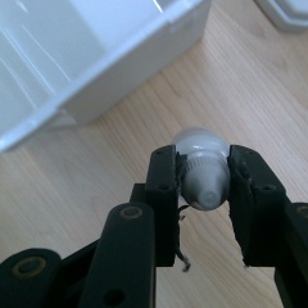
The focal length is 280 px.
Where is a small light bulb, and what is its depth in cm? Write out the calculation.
Location: (202, 168)
Edges: (183, 171), (227, 165)
Apparent size = √((227 − 183)² + (171 − 165)²) = 44 px
Actual size ≈ 1.6 cm
Depth = focal length × actual size ÷ apparent size = 280 × 1.6 ÷ 44 = 10.2 cm
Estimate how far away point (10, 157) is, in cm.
27.5
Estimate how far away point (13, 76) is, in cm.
26.1
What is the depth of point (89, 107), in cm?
21.5
